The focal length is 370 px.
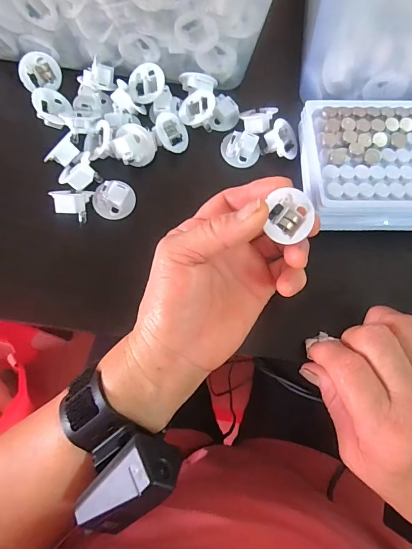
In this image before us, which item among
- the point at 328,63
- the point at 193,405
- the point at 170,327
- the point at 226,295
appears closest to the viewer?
the point at 170,327

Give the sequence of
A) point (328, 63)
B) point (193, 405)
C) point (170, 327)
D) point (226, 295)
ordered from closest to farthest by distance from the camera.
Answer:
point (170, 327) < point (226, 295) < point (328, 63) < point (193, 405)

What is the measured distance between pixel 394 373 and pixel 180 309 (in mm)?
128

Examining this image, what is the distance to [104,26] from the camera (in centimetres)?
28.8

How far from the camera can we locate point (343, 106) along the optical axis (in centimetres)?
29.4

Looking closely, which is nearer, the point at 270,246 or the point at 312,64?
the point at 270,246

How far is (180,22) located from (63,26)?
0.322ft

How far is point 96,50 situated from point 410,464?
36.8 cm

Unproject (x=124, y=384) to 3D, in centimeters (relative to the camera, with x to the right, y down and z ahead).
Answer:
(-5.1, 6.9, 23.3)

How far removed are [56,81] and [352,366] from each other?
1.089ft

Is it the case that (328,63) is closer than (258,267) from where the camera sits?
No

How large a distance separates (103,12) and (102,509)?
0.33 m

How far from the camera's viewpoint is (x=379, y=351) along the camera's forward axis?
0.719ft

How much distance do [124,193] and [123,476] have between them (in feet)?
0.64

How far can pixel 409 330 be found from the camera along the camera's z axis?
230mm

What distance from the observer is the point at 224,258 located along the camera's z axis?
0.25m

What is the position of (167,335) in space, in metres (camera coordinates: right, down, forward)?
(-0.023, 0.037, 0.224)

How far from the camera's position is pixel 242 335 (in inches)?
9.85

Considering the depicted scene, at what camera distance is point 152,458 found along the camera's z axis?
207mm

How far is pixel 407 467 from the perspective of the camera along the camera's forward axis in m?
0.19

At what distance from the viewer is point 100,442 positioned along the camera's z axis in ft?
0.77

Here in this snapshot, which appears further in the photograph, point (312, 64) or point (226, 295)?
point (312, 64)

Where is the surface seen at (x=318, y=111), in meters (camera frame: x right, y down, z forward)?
(0.089, -0.129, 0.295)
